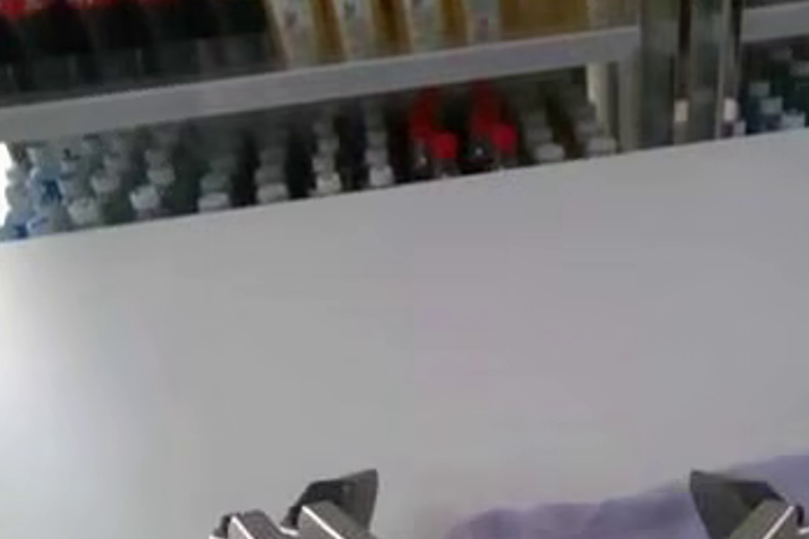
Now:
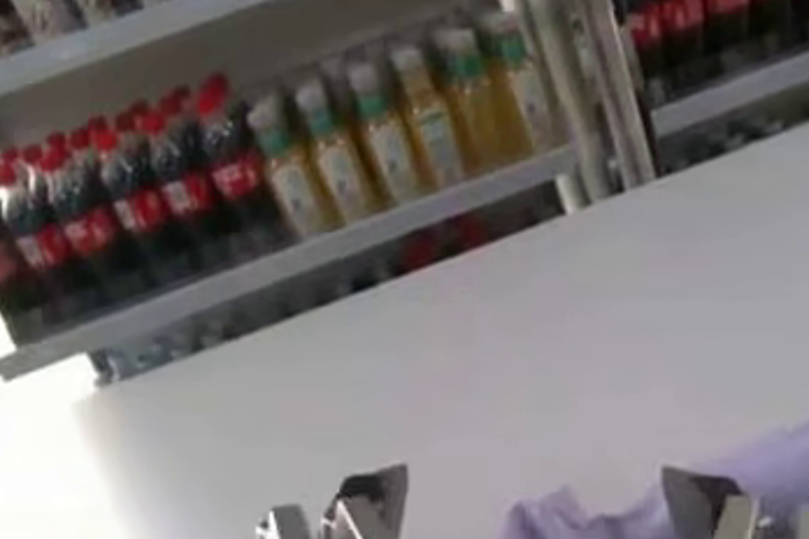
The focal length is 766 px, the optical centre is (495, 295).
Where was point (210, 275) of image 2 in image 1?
[166, 84]
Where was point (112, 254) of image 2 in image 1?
[45, 27]
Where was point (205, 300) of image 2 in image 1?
[156, 113]
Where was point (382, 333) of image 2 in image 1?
[419, 272]
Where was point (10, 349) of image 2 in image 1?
out of view
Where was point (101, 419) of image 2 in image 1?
out of view
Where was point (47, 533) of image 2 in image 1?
out of view
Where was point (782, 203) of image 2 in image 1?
out of view
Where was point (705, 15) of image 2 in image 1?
out of view
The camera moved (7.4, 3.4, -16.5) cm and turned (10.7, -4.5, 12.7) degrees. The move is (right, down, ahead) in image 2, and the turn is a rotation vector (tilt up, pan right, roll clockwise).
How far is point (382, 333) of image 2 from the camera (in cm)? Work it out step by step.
In image 1: (419, 272)
Lens distortion: small
With the camera's turn undone = (419, 272) rotated by (-10.7, 4.5, -12.7) degrees = (491, 426)
Parallax in x = 491 − 382 = 109 px
Pixels from centre = 491 − 495 = -4 px
Depth = (focal length × move right − pixels from centre × move ahead) / parallax = (766 × 7.4 − (-4) × (-16.5)) / 109 = (5668.4 − 66) / 109 = 5602.4 / 109 = 51.4 cm
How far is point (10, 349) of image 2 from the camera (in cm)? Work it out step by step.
In image 1: out of view, so can't triangulate
Depth by eye ≈ 108.8 cm
